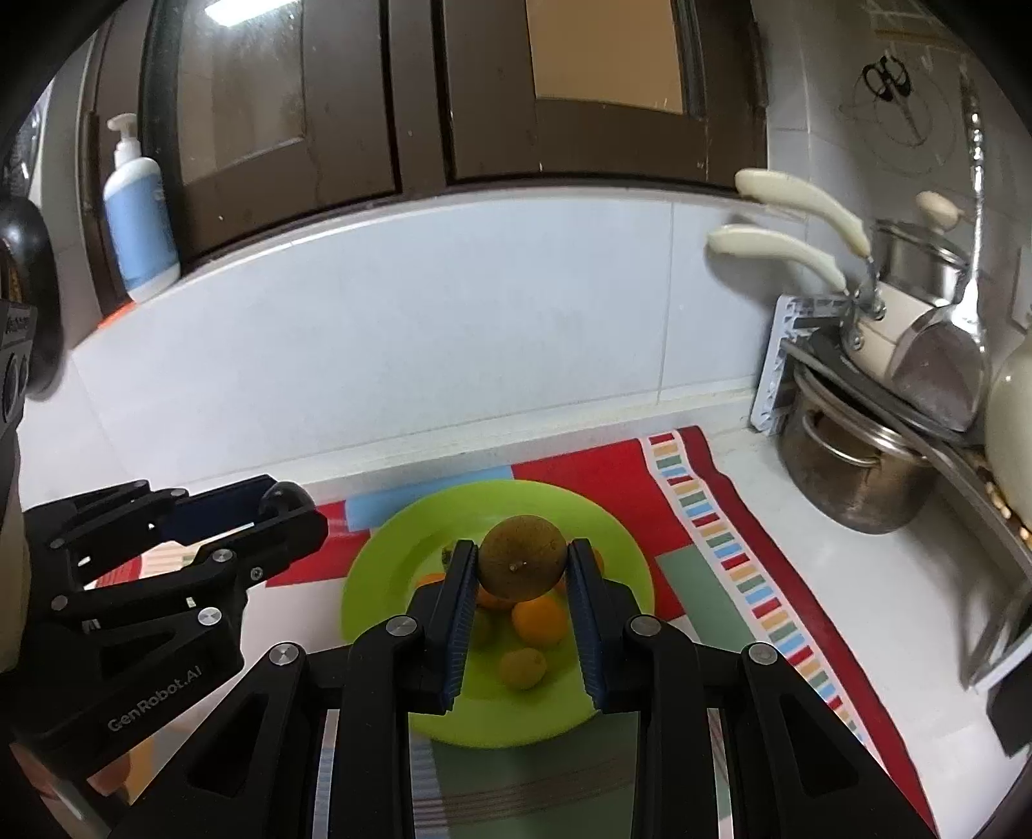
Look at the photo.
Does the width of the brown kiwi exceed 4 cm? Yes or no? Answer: no
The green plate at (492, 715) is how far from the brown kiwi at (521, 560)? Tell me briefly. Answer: I get 15.1 cm.
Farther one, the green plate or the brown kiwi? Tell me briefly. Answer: I'd go with the green plate.
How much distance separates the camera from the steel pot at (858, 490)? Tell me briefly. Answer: 25.8 cm, roughly.
